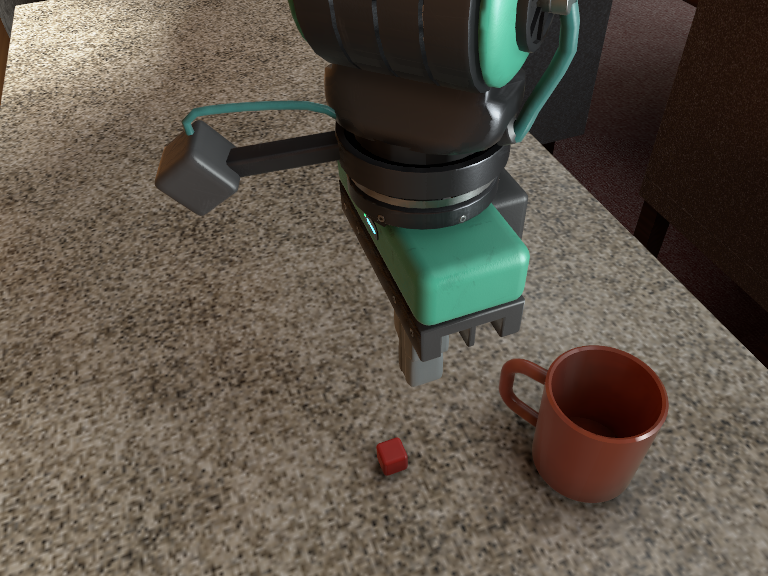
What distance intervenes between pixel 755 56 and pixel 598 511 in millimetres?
1073

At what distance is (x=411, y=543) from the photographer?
17.54 inches

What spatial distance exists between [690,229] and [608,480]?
1.20 metres

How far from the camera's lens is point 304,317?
60.2cm

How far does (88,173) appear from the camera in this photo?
788 millimetres

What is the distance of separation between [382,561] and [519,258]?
289 mm

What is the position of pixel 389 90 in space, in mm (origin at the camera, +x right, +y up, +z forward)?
(2, 70, 222)

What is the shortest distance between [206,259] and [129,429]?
20.9 centimetres

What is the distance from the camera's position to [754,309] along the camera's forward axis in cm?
180.0

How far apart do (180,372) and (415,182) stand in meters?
0.40

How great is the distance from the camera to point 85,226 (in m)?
0.71

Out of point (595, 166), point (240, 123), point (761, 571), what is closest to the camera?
point (761, 571)

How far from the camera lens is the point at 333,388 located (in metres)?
0.54

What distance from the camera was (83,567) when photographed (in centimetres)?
44.2

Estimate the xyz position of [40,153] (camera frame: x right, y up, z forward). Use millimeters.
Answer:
(-453, 177, 825)

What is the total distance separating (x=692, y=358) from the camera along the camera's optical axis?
21.67 inches

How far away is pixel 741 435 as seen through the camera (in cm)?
49.6

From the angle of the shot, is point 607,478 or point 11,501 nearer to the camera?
point 607,478

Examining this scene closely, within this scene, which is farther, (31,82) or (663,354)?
(31,82)

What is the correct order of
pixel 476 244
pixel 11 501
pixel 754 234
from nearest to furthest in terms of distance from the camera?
1. pixel 476 244
2. pixel 11 501
3. pixel 754 234

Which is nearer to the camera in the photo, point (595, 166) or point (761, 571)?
point (761, 571)

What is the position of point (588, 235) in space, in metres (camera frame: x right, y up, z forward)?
(0.219, 0.056, 0.670)

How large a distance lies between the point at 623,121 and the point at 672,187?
1.18 metres
